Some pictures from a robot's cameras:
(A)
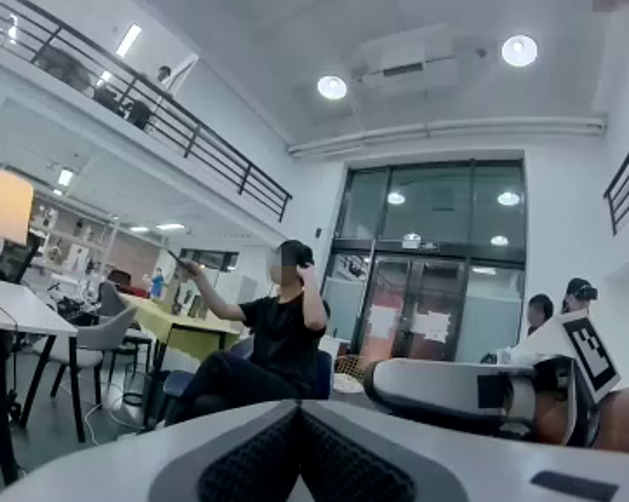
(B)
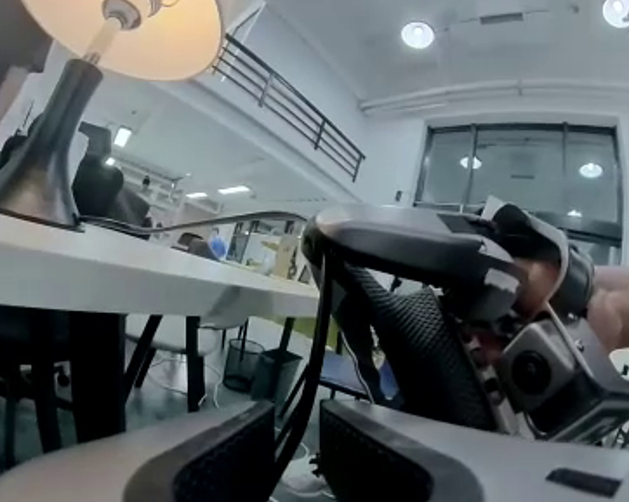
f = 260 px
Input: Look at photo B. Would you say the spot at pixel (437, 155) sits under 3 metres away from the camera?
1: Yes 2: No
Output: 2
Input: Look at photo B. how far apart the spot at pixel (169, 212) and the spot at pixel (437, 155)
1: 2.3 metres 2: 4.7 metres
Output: 2
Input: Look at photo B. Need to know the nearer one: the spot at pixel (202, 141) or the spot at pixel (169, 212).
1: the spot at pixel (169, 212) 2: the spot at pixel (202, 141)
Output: 1
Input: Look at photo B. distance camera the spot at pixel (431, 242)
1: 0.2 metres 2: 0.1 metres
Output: 2
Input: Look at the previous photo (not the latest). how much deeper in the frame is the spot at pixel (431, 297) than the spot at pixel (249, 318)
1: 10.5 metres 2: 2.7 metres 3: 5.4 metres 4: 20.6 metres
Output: 2
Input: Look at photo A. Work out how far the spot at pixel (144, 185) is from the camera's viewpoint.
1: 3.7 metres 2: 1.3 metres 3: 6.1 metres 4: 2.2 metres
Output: 1
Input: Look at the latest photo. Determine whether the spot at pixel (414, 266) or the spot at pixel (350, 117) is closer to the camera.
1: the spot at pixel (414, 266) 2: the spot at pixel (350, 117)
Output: 1
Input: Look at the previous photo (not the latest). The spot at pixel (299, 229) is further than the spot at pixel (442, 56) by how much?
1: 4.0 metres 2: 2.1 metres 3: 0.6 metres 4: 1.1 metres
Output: 2
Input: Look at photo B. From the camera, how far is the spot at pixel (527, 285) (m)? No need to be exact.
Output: 0.1 metres
